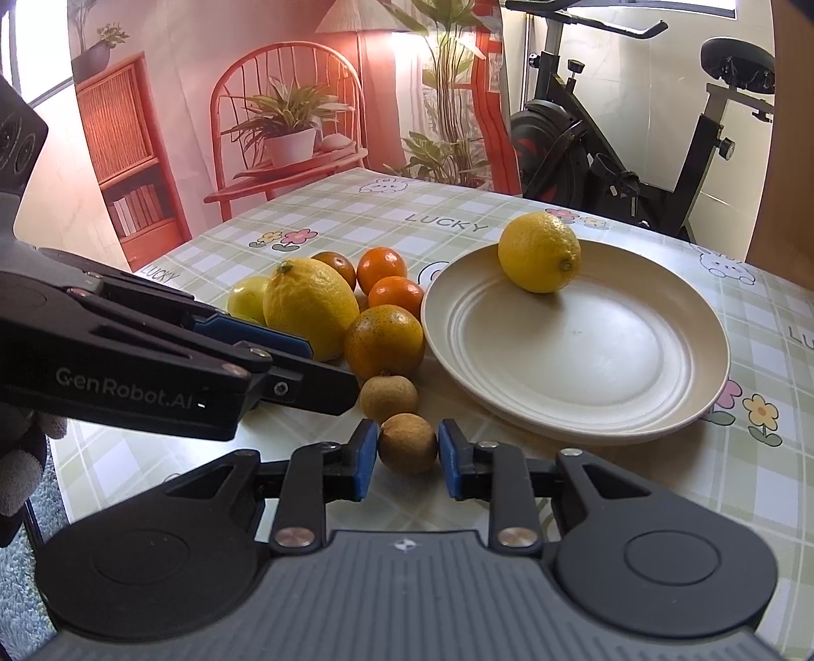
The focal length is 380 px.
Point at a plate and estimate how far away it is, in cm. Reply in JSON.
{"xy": [623, 356], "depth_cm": 19.9}
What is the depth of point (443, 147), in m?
1.049
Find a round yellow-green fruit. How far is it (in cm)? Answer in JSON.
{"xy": [538, 248], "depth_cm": 22.5}
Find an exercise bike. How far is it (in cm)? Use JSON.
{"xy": [569, 163], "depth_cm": 98.9}
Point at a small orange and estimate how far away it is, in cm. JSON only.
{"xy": [380, 262], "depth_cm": 26.2}
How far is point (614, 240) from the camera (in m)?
0.333
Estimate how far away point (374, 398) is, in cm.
17.5
